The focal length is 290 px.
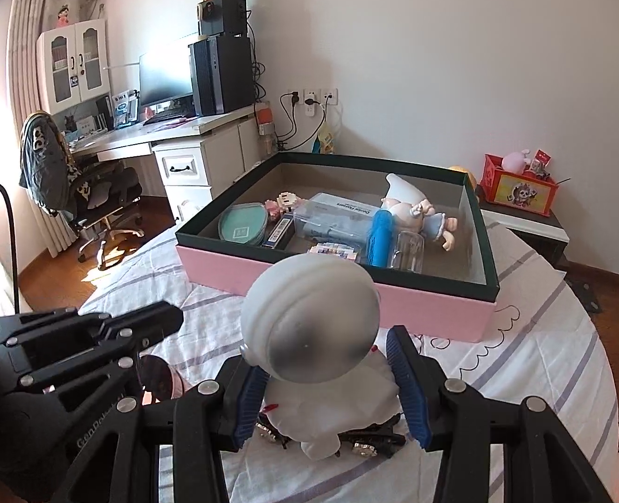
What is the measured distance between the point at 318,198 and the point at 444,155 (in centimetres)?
116.0

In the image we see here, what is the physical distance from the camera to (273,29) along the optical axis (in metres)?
1.119

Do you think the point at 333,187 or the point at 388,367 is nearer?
the point at 388,367

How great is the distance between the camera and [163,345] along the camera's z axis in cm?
21.6

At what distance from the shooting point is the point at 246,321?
83 mm

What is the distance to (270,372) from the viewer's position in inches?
3.44

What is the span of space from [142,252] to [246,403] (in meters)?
0.328

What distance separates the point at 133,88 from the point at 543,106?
2.552 m

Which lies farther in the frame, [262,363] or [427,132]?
[427,132]

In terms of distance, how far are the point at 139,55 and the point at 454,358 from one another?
2.328 metres

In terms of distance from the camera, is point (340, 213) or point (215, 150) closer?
point (340, 213)

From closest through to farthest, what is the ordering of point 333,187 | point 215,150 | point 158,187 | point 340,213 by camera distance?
point 340,213
point 333,187
point 215,150
point 158,187

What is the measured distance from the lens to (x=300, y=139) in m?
1.406

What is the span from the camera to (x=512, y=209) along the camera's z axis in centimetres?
100.3

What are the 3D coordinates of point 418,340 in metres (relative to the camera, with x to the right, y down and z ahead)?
(0.086, 0.071, 0.210)

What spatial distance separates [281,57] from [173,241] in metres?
1.288

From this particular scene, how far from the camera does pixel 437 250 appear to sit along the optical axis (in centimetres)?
28.2

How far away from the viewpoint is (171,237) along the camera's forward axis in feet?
1.146

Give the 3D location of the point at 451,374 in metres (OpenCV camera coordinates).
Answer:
(0.103, 0.090, 0.177)

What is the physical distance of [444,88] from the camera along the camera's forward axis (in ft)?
3.407

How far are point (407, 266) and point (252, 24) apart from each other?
153.8 centimetres

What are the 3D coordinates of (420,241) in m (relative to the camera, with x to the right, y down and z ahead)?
(0.104, -0.010, 0.256)

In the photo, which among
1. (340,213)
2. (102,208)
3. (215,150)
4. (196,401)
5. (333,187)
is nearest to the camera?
(196,401)
